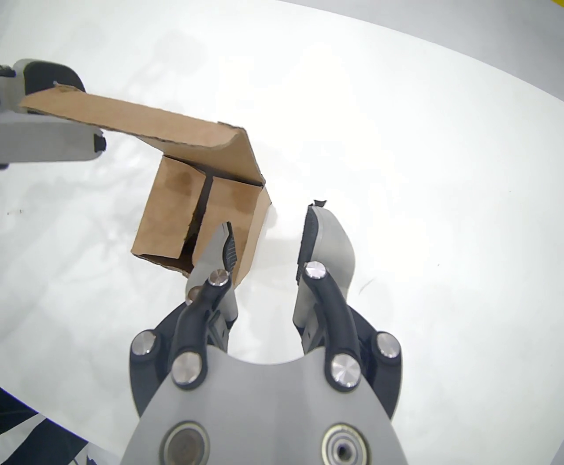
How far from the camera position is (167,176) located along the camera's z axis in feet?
0.52

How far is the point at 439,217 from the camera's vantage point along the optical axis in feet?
0.73

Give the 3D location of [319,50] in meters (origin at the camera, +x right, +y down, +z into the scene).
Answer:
(0.054, -0.203, 0.235)

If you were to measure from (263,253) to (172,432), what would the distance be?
0.605 feet

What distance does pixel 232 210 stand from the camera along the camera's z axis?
0.16 metres

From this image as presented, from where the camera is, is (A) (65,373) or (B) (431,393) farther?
(A) (65,373)

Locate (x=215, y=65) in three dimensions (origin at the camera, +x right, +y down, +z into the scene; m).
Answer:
(-0.067, -0.188, 0.241)

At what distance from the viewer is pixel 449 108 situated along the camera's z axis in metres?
0.23

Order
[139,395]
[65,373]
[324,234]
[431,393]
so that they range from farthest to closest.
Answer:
1. [65,373]
2. [431,393]
3. [324,234]
4. [139,395]

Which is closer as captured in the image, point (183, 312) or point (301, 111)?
point (183, 312)

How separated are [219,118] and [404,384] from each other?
361 mm

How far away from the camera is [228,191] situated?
0.16 metres

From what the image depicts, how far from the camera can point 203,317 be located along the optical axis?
7.2cm

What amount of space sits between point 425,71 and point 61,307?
51.3 cm

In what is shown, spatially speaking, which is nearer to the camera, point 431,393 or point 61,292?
point 431,393

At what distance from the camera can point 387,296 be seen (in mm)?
224

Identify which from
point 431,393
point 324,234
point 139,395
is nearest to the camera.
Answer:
point 139,395

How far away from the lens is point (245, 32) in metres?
0.24

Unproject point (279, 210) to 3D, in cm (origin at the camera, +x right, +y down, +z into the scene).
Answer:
(0.6, -1.7, 23.3)

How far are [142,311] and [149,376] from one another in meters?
0.21

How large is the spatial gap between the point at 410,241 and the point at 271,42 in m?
0.28

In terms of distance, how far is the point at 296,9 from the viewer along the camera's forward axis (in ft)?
0.77

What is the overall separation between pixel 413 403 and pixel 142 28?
0.55m
